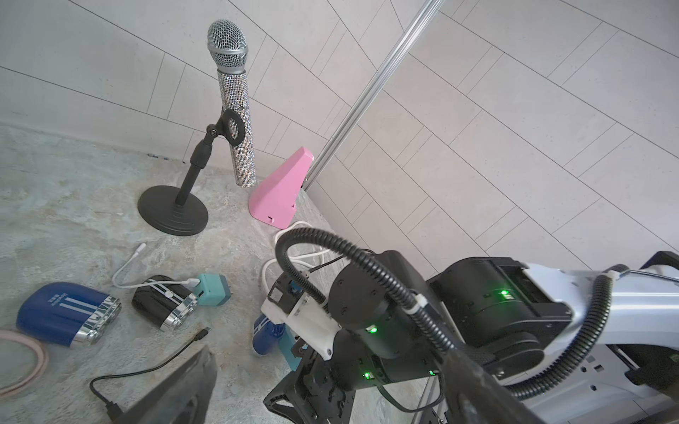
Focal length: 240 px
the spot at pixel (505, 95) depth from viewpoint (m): 0.662
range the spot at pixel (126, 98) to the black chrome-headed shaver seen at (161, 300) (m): 0.385
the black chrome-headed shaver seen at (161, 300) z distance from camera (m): 0.318
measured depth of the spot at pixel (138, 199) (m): 0.424
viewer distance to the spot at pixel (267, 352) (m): 0.381
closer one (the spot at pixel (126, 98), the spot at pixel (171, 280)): spot at pixel (171, 280)
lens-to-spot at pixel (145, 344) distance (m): 0.291
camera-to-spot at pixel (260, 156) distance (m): 0.773
